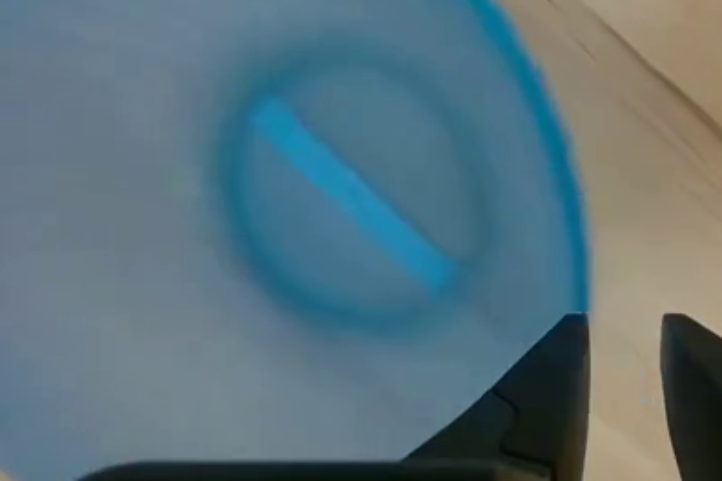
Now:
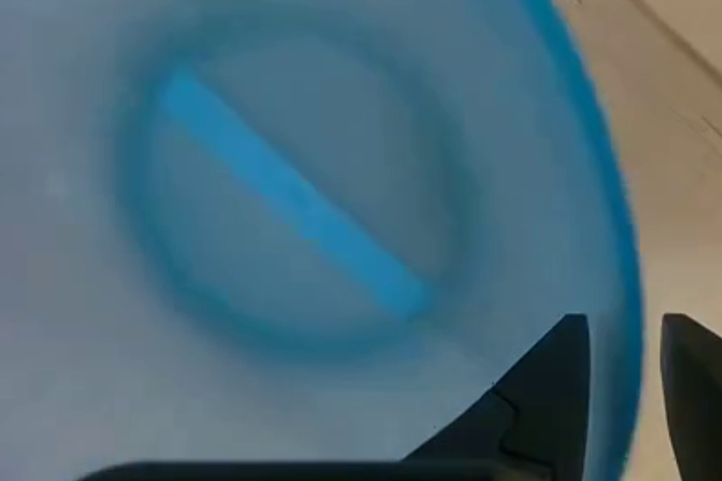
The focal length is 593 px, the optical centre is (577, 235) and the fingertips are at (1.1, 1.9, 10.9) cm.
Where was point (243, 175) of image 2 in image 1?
[312, 178]
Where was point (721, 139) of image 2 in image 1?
[693, 152]
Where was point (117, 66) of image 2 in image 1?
[217, 93]
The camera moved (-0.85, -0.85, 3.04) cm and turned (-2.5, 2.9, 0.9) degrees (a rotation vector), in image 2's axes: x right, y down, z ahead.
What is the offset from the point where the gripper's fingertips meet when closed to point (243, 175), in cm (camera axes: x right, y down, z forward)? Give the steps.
In image 1: (312, 178)
Lens distortion: small
Without the rotation = (312, 178) rotated by (2.5, -2.9, -0.9) degrees = (273, 155)
Shift in x = 273 - 243 = 30 px
Pixels from centre = 273 - 577 = -304 px
Depth = (focal length * move right - pixels from centre * move ahead) / shift = (593 * (-0.85) - (-304) * 3.04) / 30 = (-504.05 - (-924.16)) / 30 = 420.11 / 30 = 14.0 cm
Right of the camera = (x - centre x) * depth / focal length = (243 - 577) * 14.0 / 593 = -7.9 cm
Down from the camera = (y - centre y) * depth / focal length = (175 - 235) * 14.0 / 593 = -1.4 cm
From the fingertips = (right, down, depth) - fingertips = (-7.9, -1.4, 14.0) - (1.1, 1.9, 10.9) = (-9.0, -3.3, 3.1) cm
Would closing now pinch that exact spot? no
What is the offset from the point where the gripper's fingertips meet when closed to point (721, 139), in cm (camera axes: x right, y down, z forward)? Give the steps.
In image 1: (693, 152)
Lens distortion: small
Without the rotation = (693, 152) rotated by (2.5, -2.9, -0.9) degrees = (661, 125)
Shift in x = 661 - 721 = -60 px
Pixels from centre = 661 - 577 = 84 px
Depth = (focal length * move right - pixels from centre * move ahead) / shift = (593 * (-0.85) - 84 * 3.04) / (-60) = (-504.05 - 255.36) / (-60) = -759.41 / (-60) = 12.7 cm
Right of the camera = (x - centre x) * depth / focal length = (721 - 577) * 12.7 / 593 = 3.1 cm
Down from the camera = (y - centre y) * depth / focal length = (139 - 235) * 12.7 / 593 = -2.1 cm
From the fingertips = (right, down, depth) - fingertips = (3.1, -2.1, 12.7) - (1.1, 1.9, 10.9) = (2.0, -4.0, 1.8) cm
Would closing now pinch that exact spot? no
